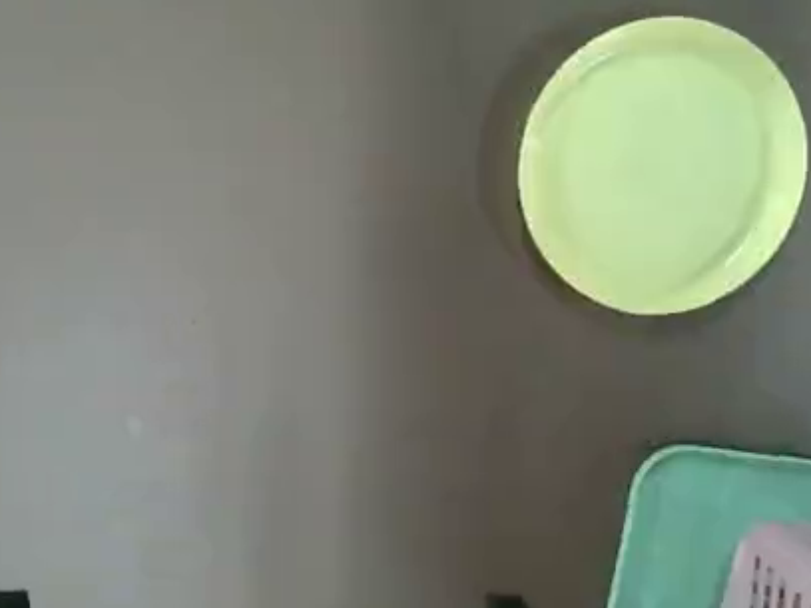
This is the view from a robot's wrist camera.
From the image, the width of the round yellow plate at x=662, y=160 is estimated at 19 centimetres.
The round yellow plate at x=662, y=160 and the green tray at x=696, y=499 sit about 24 centimetres from each other.
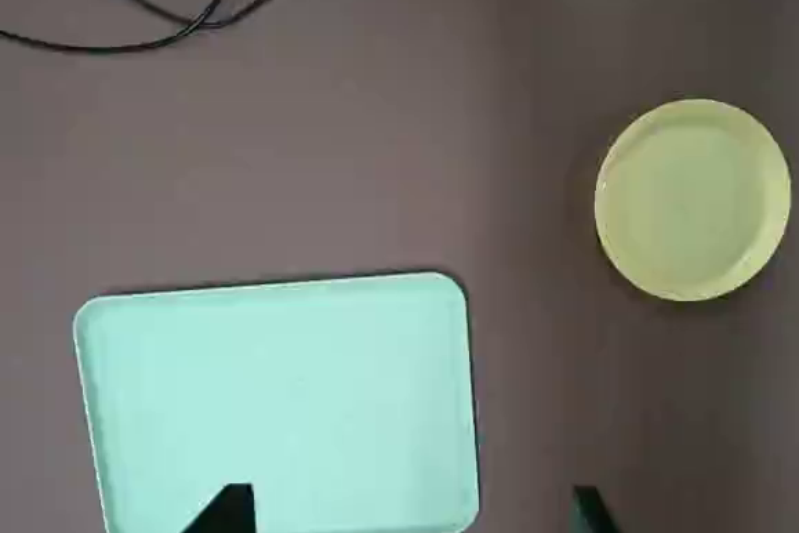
The green tray at x=320, y=391 and the round yellow plate at x=694, y=181 sit about 42 centimetres from each other.
